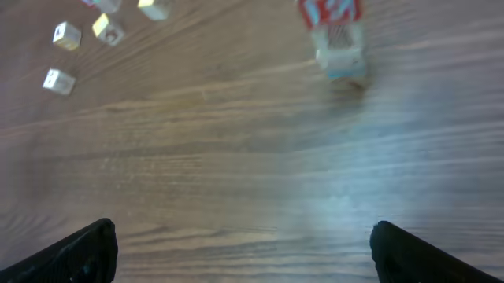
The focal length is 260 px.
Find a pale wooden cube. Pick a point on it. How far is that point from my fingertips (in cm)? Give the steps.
Where the fingertips would meet: at (248, 233), depth ≈ 9.5 cm
Pale wooden cube: at (60, 82), depth ≈ 41.5 cm
Forward = object depth - fingertip depth = 41.5 - 9.5 = 32.0 cm
Right of the fingertips ≈ -31.1 cm
Down from the fingertips ≈ -13.0 cm
Straight-line distance = sqrt(forward^2 + right^2 + down^2) = sqrt(32.0^2 + (-31.1)^2 + (-13.0)^2) = 46.5 cm
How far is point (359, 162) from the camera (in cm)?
20.7
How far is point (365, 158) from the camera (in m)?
0.206
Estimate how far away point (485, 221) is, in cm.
16.5
